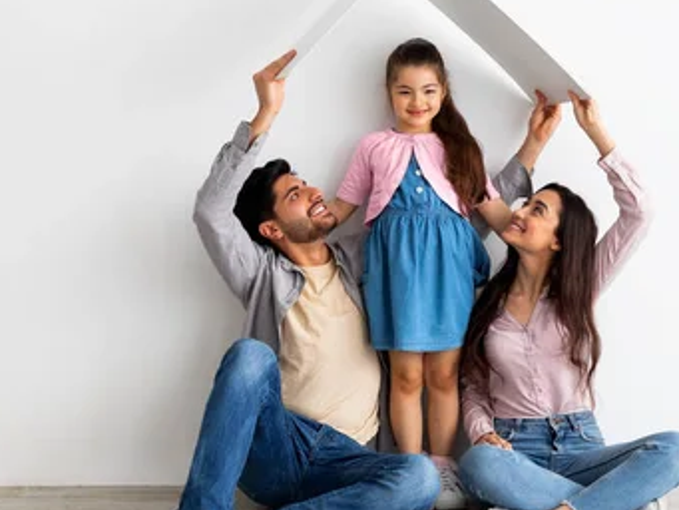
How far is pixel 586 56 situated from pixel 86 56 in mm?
1082

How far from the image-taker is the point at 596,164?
2375mm

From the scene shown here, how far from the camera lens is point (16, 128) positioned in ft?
7.95

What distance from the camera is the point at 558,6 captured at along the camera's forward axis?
7.75 feet

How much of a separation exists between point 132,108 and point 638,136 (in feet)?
3.62

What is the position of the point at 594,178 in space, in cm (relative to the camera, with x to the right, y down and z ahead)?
(56, -17, 239)

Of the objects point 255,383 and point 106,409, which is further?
point 106,409

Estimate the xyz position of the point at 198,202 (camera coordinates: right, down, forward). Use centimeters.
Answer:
(-28, -10, 218)

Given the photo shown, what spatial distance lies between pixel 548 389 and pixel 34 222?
116 centimetres

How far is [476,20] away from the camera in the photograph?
2.22 m

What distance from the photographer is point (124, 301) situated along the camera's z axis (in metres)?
2.43

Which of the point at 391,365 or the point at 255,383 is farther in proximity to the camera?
the point at 391,365

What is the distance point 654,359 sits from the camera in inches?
95.0

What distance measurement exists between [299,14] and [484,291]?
2.36ft

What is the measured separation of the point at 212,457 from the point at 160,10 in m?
1.04

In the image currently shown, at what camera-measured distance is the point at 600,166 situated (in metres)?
2.19

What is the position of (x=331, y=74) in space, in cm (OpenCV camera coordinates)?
(-2, -39, 239)

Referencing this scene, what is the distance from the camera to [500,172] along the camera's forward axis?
7.75 ft

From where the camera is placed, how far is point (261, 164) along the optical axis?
2.38 metres

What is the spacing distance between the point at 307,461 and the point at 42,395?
2.21ft

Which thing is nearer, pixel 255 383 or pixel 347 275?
pixel 255 383
